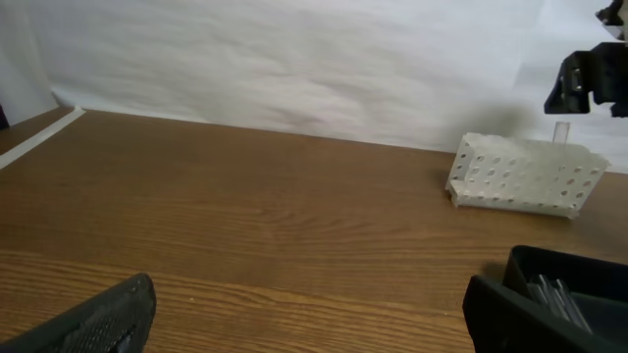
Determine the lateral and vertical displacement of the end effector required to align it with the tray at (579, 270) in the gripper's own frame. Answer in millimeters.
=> The sideways and vertical offset from the gripper's axis to the tray at (579, 270) is 274 mm to the right and 161 mm down.
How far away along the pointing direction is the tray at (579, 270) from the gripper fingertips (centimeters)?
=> I'd say 20.0 cm.
